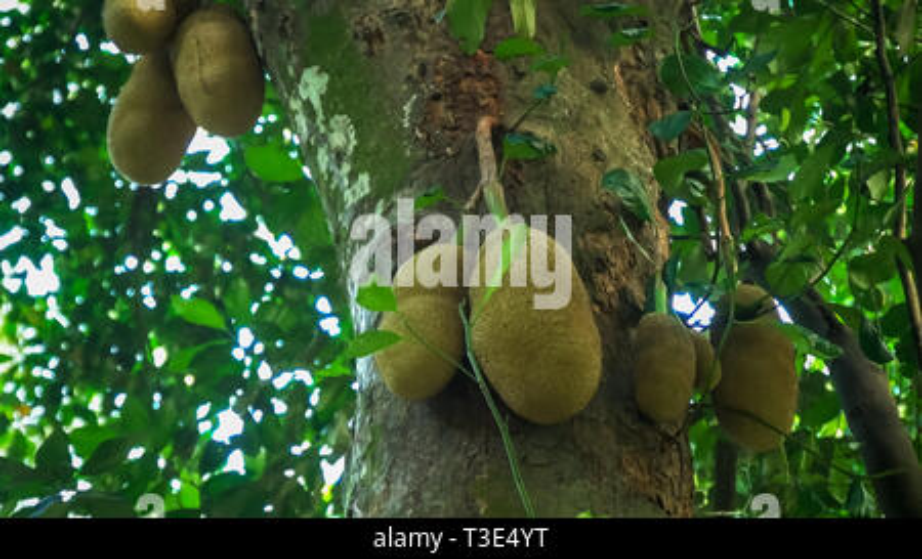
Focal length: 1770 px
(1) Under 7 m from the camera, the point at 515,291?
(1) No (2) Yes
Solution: (2) Yes
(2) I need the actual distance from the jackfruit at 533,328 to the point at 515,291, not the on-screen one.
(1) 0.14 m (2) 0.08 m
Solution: (2) 0.08 m
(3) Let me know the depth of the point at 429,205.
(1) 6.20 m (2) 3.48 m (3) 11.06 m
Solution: (2) 3.48 m
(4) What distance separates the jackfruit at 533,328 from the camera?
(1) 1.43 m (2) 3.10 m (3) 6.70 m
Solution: (2) 3.10 m
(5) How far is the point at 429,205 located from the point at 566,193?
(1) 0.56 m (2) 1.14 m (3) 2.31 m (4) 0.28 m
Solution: (4) 0.28 m
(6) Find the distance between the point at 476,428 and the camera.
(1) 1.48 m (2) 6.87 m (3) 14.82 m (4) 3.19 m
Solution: (4) 3.19 m
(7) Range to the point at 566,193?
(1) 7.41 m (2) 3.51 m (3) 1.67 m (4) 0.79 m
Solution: (2) 3.51 m
